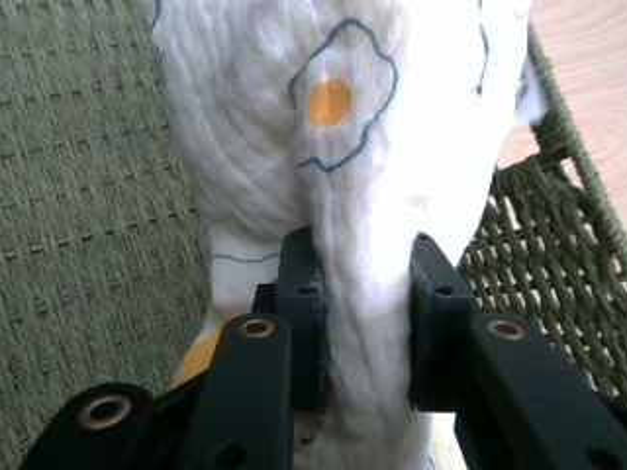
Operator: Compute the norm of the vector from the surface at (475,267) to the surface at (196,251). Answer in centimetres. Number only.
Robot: 16.0
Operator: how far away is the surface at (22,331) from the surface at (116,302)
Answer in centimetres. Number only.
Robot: 3.9
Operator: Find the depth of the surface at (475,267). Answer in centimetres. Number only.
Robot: 25.2
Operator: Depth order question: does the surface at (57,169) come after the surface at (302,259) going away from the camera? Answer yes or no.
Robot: Yes
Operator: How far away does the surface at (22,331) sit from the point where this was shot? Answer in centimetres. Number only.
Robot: 18.8
